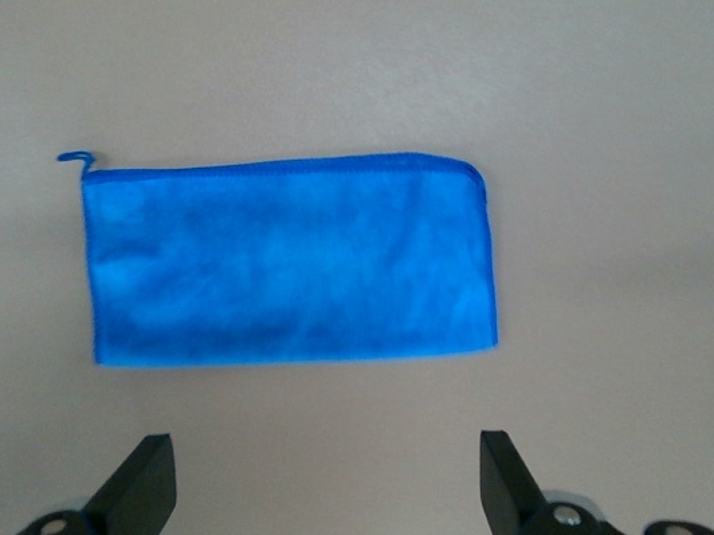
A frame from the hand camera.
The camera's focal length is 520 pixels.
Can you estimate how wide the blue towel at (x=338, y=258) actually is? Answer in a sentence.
The real width of the blue towel at (x=338, y=258) is roughly 148 millimeters.
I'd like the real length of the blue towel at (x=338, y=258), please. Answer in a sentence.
Measured along its longest side, the blue towel at (x=338, y=258) is about 290 millimeters.
